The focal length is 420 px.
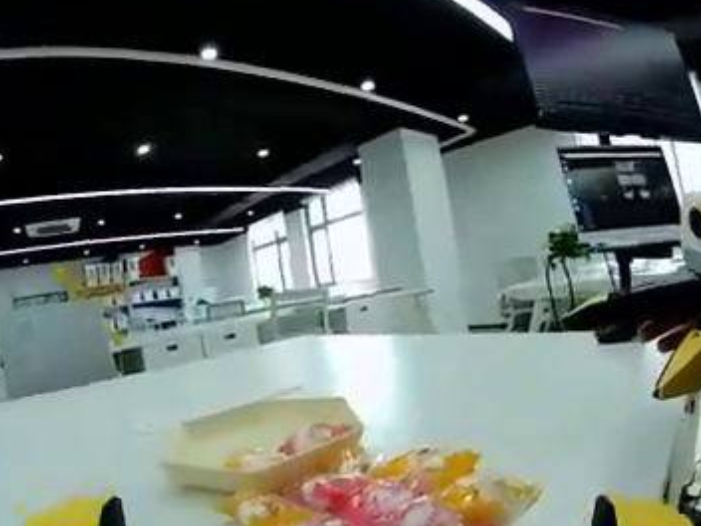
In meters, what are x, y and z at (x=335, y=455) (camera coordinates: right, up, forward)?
(-0.013, -0.158, 0.324)

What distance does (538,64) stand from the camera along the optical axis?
0.795 m

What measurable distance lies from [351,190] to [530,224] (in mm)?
2341

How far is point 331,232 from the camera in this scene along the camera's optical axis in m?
5.605

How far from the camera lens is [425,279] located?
4.215 metres

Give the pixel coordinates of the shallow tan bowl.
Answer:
[255, 441]

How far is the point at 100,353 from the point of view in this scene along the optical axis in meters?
1.346

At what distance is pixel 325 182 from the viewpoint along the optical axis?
5.633 meters

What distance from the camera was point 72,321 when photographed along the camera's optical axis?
4.334ft

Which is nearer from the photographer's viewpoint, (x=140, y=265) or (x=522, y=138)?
(x=522, y=138)

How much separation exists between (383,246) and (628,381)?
4234mm

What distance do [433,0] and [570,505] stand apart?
128.37 inches

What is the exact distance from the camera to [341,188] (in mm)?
5604

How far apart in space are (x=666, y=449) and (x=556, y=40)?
908 mm

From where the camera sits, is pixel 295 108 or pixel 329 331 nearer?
pixel 329 331

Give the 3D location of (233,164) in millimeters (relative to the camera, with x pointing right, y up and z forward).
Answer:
(-1478, 1270, 5148)

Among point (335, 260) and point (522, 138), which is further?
point (335, 260)

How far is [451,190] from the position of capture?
5360mm
